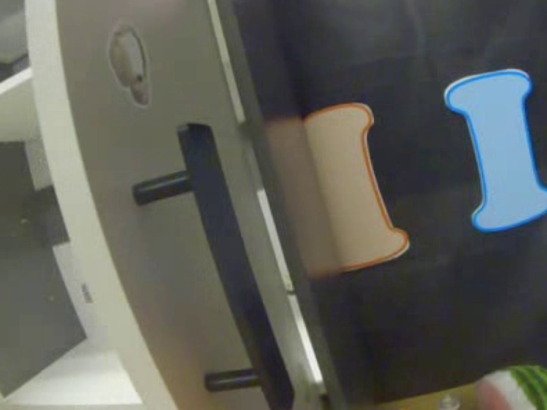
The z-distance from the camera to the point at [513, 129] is 57.2 centimeters.
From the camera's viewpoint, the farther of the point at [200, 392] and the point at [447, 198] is the point at [447, 198].
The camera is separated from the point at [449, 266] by 63.0 centimeters.
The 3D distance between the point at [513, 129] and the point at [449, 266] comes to 24.7 centimeters.
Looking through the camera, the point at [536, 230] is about 59.0 centimeters away.
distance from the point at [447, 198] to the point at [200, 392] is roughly 53.4 centimeters
